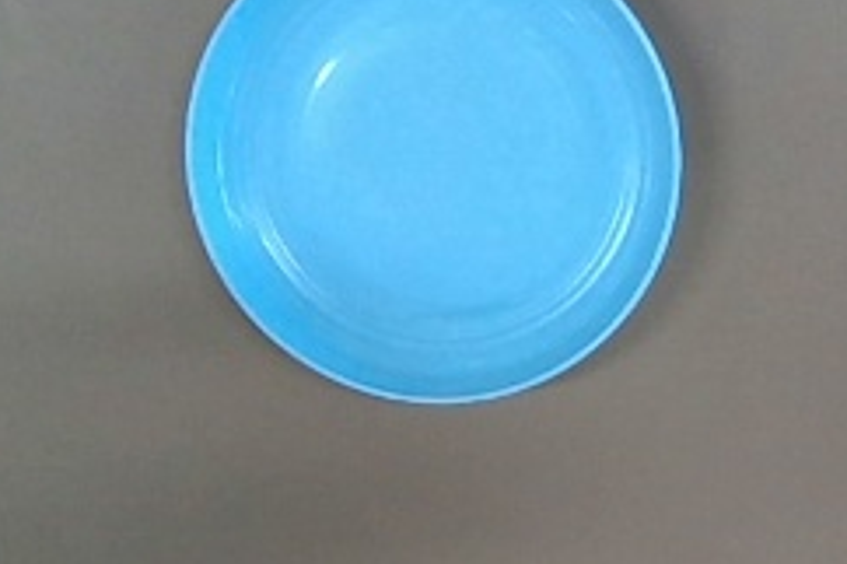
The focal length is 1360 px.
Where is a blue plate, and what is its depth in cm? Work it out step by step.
Location: (432, 117)
Edge pixels: (187, 154), (680, 154)
Size in the image = 680 - 187 = 493 px
True size: about 19.6 cm
Depth = focal length * true size / size in the image = 1360 * 19.6 / 493 = 54.1 cm
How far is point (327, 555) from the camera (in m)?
0.599
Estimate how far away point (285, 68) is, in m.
0.547
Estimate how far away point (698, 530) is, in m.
0.592
